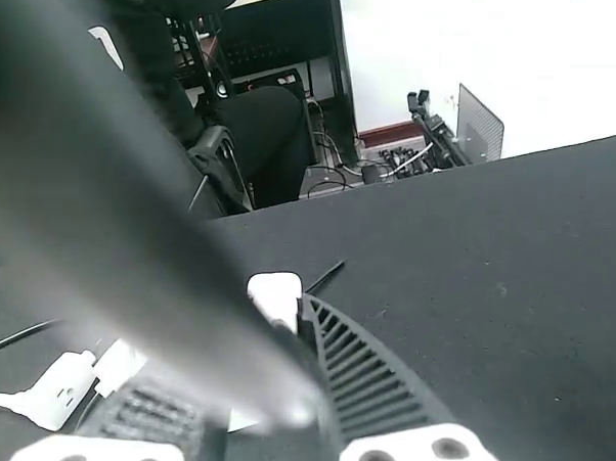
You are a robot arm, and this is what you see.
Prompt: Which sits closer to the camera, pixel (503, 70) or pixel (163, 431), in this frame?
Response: Comparing pixel (503, 70) and pixel (163, 431), the smaller distance from the camera belongs to pixel (163, 431).

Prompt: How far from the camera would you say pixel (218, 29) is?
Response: The camera is separated from pixel (218, 29) by 854 mm.

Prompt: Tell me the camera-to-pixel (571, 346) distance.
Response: The camera sees pixel (571, 346) at a depth of 255 mm.

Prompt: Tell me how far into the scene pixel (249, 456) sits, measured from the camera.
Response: From the lens, pixel (249, 456) is about 267 mm away.

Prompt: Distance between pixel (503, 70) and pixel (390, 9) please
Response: As the crow flies, pixel (503, 70) to pixel (390, 9) is 273 mm.

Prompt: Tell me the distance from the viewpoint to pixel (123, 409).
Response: Pixel (123, 409) lies at roughly 84 mm from the camera.

